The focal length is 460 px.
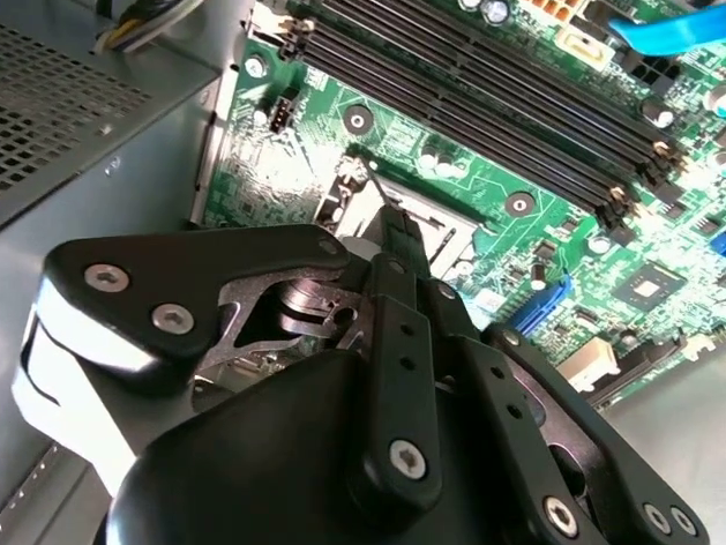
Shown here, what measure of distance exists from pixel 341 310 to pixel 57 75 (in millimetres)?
118

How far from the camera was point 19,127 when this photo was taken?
0.121 m

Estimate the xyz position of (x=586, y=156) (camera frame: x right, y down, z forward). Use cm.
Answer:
(8.5, -4.4, 17.2)

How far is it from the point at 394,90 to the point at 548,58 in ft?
0.175

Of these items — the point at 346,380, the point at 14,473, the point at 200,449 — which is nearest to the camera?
the point at 200,449

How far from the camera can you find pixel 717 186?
0.169 m

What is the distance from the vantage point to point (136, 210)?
0.542 ft

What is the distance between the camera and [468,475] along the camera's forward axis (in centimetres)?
7.6

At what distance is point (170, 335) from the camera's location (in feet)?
0.230

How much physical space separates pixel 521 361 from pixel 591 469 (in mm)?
28

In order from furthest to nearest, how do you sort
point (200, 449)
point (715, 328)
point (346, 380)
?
point (715, 328) > point (346, 380) > point (200, 449)

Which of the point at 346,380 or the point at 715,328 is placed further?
the point at 715,328

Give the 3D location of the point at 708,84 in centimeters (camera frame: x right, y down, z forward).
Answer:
(11.5, -6.2, 15.0)

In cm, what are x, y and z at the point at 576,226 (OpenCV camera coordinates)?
(8.9, -1.9, 19.0)

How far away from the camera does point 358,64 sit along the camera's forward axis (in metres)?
0.161

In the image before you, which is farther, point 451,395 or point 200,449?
point 451,395

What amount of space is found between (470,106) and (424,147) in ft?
0.079

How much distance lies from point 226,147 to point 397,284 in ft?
0.392

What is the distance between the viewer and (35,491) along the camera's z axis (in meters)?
0.186

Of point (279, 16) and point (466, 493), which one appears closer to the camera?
point (466, 493)

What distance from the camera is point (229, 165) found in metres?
0.202

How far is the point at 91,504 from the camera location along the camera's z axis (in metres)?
0.194

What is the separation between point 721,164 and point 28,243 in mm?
211
